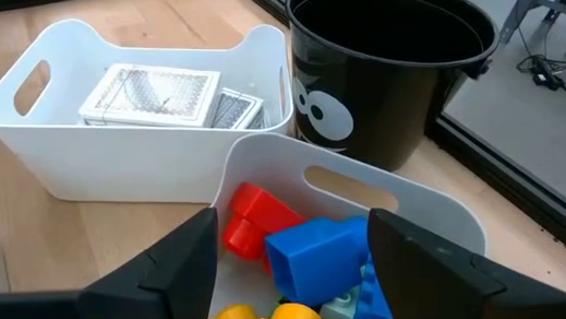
Q: how far is it pixel (515,51) to pixel (209,66)
A: 67.2 in
B: 101.0 in
C: 152.0 in
A: B
Q: How far from the camera would you say the block tray seen at (424,210) is?
A: 4.9 in
B: 7.5 in
A: B
Q: Say whether pixel (533,98) sits closer to the lens than pixel (558,45) does.
A: Yes
B: No
A: A
Q: Range to pixel (515,51)?
A: 90.2 in
B: 48.3 in
C: 168.5 in
D: 314.7 in
A: A
